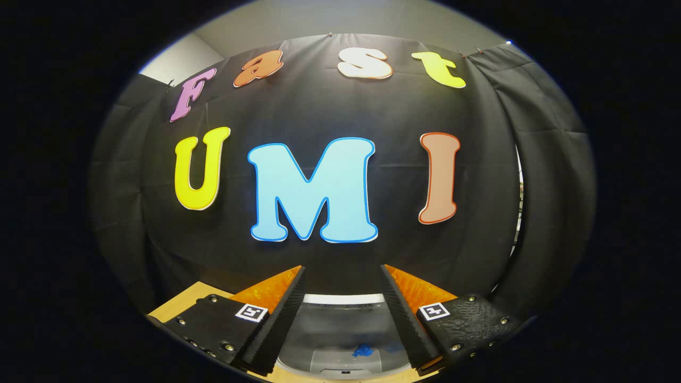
**Question:** Give me the range from the camera to point (375, 260). (in cm)
**Answer:** 44.3

**Question:** Please tell me the depth of point (475, 146) as seen from the camera. (in cm)
**Answer:** 40.1

**Question:** What's the camera depth reading for point (266, 239) in cm?
**Answer:** 42.4

**Question:** Point (441, 130) — depth in cm?
**Answer:** 39.7

